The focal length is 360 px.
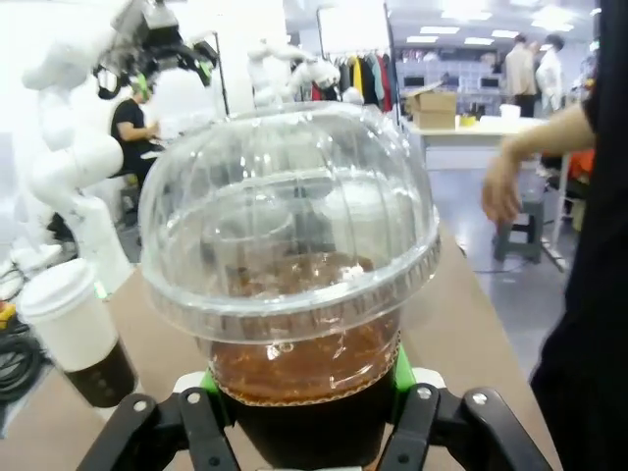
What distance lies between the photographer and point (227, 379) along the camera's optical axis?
96 millimetres

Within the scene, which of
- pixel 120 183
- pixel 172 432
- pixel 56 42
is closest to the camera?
pixel 172 432

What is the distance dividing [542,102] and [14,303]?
461.0 cm

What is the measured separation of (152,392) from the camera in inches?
13.73

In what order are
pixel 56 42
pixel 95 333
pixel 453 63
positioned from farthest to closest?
pixel 453 63 → pixel 56 42 → pixel 95 333

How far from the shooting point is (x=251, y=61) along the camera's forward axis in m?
2.475

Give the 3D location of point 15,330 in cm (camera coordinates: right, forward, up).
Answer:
(-77.1, 66.0, -22.0)

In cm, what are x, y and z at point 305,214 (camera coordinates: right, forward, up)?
(-0.2, 8.6, 0.7)

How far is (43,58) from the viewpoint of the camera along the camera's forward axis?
1.988 feet

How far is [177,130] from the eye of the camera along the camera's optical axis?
2.294m

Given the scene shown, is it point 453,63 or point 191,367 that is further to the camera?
point 453,63

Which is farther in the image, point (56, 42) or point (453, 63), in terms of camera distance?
point (453, 63)

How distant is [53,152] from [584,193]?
9.166ft

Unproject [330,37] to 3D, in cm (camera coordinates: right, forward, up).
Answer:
(20.8, 420.6, 277.6)

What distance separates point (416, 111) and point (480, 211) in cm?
153.7

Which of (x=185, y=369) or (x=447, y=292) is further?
(x=447, y=292)

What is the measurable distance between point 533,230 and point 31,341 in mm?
2539

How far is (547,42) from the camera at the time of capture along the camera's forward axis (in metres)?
2.820

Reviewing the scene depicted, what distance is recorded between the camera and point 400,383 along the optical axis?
108 millimetres

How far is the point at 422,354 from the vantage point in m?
0.364

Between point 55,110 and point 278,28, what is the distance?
3.474m

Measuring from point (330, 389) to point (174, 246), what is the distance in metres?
0.057

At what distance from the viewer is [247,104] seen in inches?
101.33
